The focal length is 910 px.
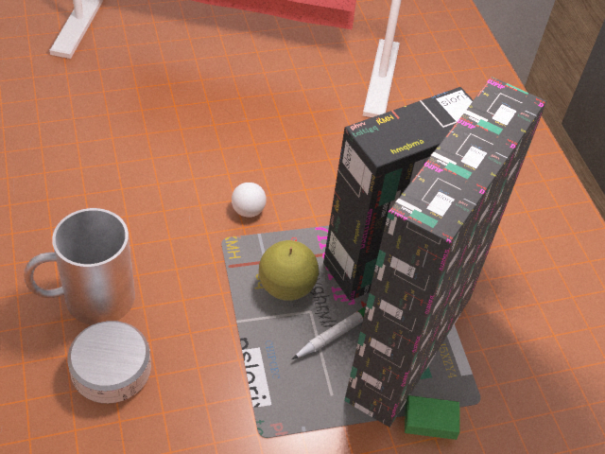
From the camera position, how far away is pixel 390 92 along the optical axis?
1.291 m

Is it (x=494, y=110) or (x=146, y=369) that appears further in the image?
(x=146, y=369)

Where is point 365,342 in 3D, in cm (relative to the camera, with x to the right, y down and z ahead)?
(6.1, 11.2, 87.5)

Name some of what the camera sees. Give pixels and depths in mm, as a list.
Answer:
- mug (90,283): 949 mm
- marker (332,333): 1011 mm
- block (432,417): 948 mm
- ball (249,200): 1094 mm

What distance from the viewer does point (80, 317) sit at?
1004mm

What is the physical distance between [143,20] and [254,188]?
15.83 inches

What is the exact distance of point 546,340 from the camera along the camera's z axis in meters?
1.045

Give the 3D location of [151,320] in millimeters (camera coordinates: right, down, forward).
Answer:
(-170, 105, 1021)

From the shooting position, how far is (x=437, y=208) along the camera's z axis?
73.4 cm

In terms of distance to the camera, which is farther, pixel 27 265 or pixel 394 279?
pixel 27 265

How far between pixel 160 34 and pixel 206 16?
0.081 meters

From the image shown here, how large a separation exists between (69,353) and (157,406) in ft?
0.352

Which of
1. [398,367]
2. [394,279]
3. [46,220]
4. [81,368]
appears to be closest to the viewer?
[394,279]

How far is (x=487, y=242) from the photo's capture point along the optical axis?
94.5cm

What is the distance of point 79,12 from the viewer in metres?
1.312

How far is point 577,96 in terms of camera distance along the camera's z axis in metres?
2.487

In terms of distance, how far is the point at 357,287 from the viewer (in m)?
1.041

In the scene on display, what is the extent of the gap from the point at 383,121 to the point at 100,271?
12.96 inches
